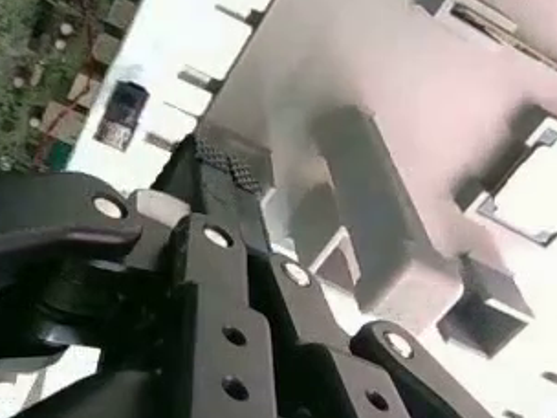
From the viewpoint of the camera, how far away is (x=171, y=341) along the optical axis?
9.3 centimetres

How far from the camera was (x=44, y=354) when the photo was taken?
108mm

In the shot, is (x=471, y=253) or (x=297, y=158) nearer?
(x=297, y=158)

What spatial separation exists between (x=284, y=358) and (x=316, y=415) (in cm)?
1.4

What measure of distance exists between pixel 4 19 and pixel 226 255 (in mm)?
255

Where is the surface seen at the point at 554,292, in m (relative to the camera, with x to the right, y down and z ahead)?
(0.162, 0.050, 0.461)

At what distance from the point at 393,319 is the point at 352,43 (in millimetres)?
151

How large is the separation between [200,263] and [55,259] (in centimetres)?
2.2

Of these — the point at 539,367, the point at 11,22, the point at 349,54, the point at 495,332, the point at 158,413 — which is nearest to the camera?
the point at 158,413

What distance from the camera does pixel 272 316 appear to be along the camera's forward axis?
0.122 meters

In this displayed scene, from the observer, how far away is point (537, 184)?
394 millimetres

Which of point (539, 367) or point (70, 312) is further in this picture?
point (539, 367)

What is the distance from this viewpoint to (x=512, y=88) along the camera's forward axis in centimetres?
38.1

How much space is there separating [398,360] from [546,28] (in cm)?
29.1

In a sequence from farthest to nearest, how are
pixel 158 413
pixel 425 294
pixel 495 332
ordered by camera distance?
pixel 495 332
pixel 425 294
pixel 158 413

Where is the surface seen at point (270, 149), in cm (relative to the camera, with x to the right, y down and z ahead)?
(-0.5, -3.1, 38.5)

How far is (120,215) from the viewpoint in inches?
4.60

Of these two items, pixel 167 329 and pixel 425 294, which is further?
pixel 425 294

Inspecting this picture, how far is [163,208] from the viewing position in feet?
0.452

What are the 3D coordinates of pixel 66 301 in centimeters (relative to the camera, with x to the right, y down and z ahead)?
(-3.2, 1.4, 10.7)

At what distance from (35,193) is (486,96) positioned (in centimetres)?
31.3

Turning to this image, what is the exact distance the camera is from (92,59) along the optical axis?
325mm

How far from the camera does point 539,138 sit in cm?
38.4
